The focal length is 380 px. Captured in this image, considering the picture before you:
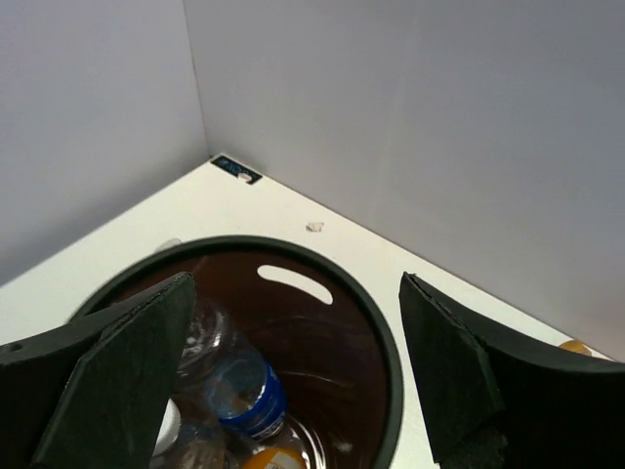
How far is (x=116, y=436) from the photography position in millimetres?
93

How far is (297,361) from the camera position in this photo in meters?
0.324

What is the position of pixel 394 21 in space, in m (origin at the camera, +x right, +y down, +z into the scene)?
(0.091, -0.244, 0.424)

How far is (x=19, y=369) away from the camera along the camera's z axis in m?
0.062

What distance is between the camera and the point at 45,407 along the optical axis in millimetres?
68

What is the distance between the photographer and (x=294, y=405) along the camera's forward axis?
1.149 ft

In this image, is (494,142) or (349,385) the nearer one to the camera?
(349,385)

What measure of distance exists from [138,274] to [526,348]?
23.3cm

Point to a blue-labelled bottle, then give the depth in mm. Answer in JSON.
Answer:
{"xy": [249, 396], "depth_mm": 294}

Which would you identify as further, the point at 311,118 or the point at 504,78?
the point at 311,118

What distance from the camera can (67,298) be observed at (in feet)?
1.695

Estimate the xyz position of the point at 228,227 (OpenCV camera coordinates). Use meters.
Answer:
(-0.138, -0.022, 0.623)

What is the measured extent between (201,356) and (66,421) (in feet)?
0.623

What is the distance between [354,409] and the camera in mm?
259

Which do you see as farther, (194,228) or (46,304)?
(194,228)

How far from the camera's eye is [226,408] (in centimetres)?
28.4

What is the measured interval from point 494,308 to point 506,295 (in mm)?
24

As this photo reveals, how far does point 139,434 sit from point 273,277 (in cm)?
19.4
